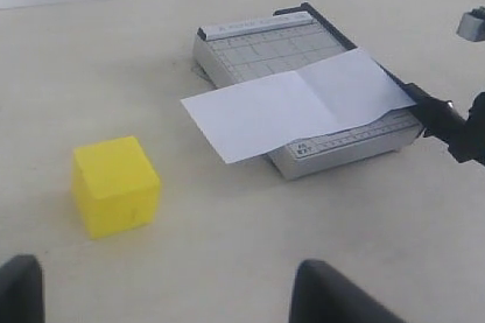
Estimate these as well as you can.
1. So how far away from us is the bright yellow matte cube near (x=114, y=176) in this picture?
The depth is 48.4 centimeters.
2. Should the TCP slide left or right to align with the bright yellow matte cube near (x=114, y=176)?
Left, I think.
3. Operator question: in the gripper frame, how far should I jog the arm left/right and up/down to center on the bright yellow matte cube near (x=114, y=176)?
It's 4.3 centimeters left and 10.6 centimeters down.
